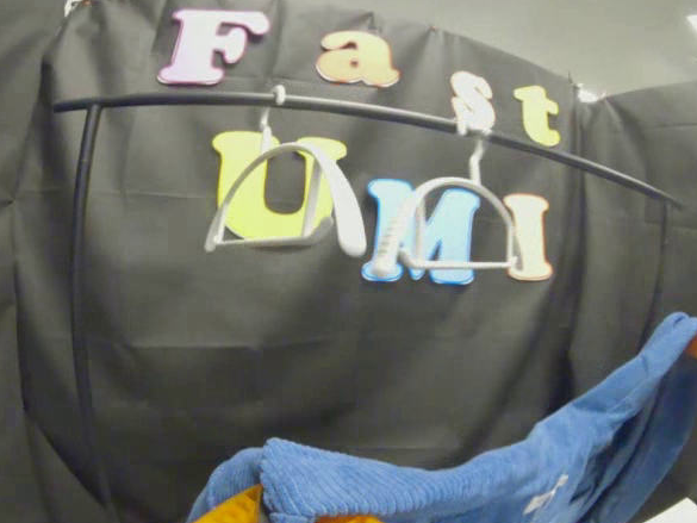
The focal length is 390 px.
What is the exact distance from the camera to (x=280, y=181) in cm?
89.4

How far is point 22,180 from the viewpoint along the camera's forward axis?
659 mm

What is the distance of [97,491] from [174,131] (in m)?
1.15

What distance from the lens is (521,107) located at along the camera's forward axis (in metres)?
1.00

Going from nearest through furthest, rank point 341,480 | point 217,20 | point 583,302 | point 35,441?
point 341,480 → point 35,441 → point 217,20 → point 583,302

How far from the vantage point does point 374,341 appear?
0.96 m

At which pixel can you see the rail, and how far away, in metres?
(354, 109), 0.380 metres

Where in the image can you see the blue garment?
(473, 492)

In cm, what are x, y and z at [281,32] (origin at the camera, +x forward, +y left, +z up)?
(90.0, 15.3, 75.4)

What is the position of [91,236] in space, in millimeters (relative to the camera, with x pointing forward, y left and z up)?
(723, 580, 77)

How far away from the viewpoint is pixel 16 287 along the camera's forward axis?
655 millimetres

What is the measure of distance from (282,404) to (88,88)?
42.02 inches

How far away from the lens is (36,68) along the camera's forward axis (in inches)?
24.88

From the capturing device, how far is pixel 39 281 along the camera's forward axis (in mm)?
677

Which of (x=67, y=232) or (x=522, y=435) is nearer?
(x=67, y=232)

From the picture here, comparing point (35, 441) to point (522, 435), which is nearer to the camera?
point (35, 441)

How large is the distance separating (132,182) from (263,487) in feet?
2.81

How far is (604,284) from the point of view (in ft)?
3.34

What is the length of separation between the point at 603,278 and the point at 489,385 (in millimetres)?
538
